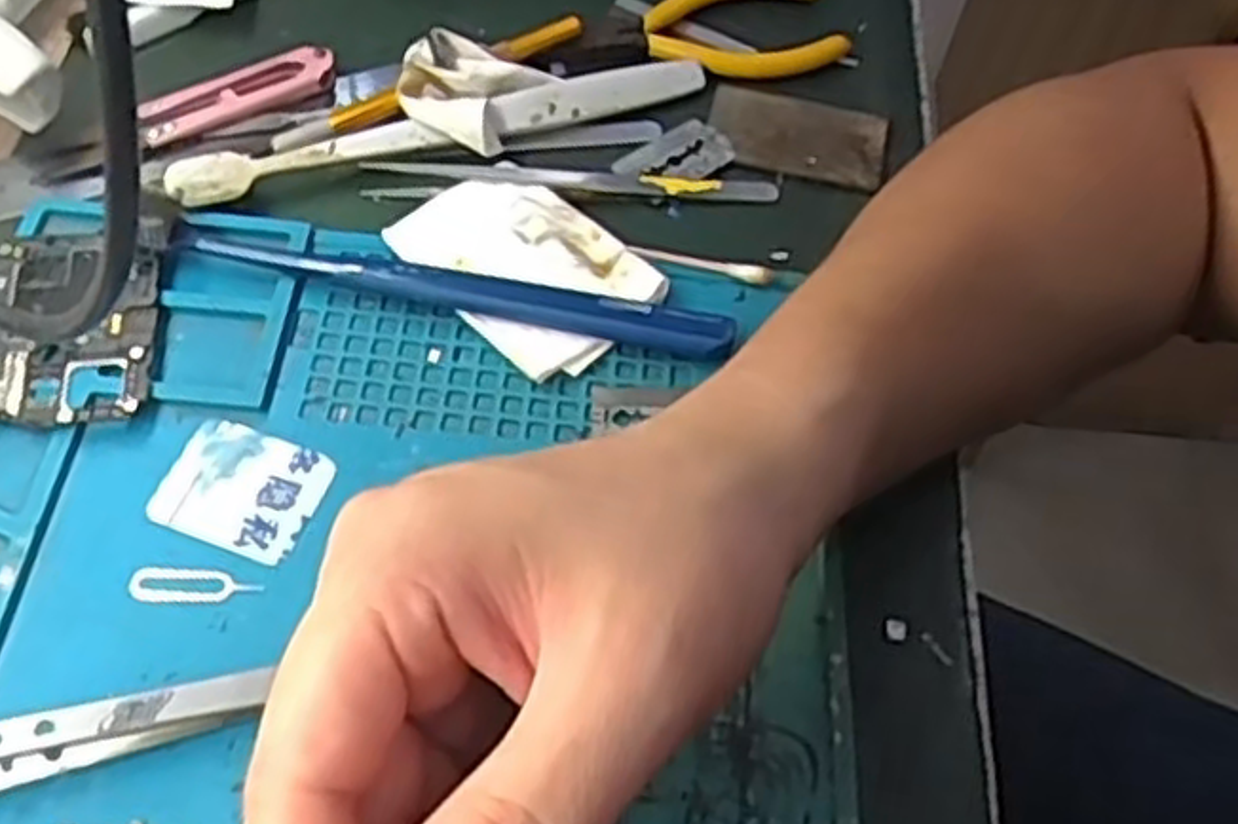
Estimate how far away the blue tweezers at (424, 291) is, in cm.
36.1
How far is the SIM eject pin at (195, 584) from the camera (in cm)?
30.9
